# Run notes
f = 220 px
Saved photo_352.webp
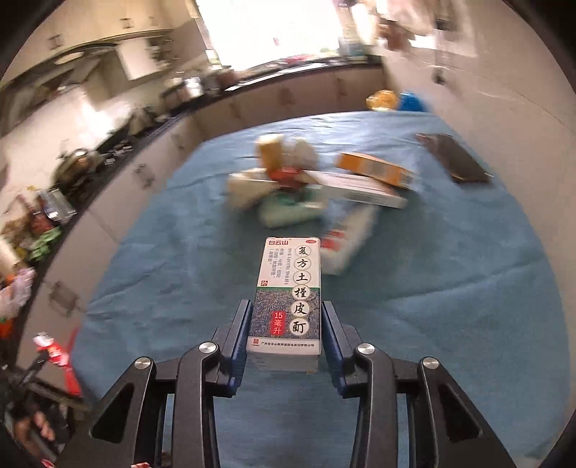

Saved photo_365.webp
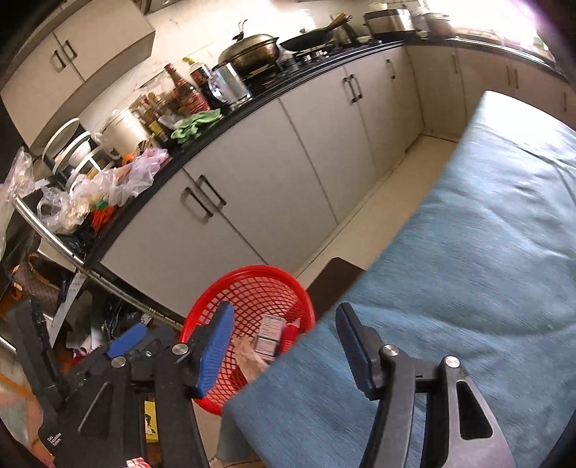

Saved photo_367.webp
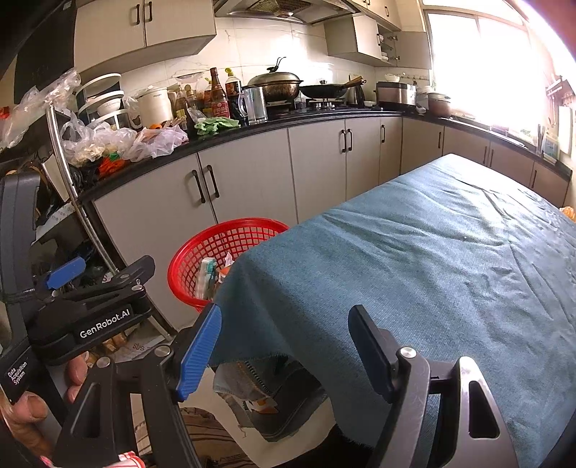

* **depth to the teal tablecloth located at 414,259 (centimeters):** 17.8
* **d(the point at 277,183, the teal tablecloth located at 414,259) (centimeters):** 80.2
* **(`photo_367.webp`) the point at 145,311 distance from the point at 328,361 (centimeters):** 12.1
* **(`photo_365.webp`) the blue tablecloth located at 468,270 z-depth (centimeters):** 11.4
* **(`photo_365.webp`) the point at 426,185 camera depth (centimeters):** 102.1
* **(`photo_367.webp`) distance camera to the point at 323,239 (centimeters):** 21.4
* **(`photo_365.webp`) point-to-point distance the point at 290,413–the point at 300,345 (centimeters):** 4.9
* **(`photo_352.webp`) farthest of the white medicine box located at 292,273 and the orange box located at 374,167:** orange box
